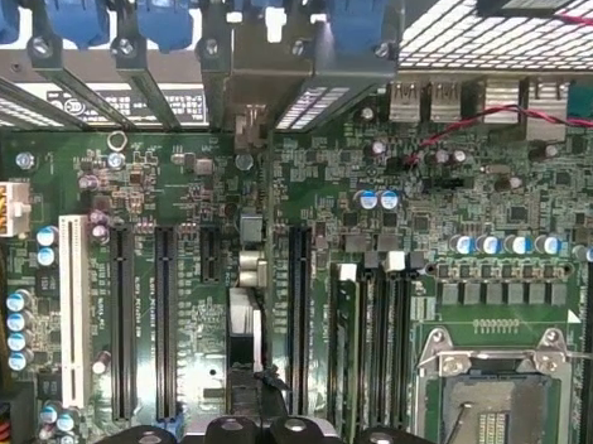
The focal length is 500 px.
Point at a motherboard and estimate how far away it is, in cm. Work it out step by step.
Location: (401, 275)
Endpoints: (8, 274), (586, 308)
Size in the image = √((586 − 8)² + (308 − 274)²) = 579 px
Physical size ≈ 27.3 cm
Depth = focal length × physical size ÷ size in the image = 500 × 27.3 ÷ 579 = 23.6 cm
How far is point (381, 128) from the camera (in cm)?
22.7
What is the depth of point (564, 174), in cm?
23.1
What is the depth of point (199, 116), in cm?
19.4
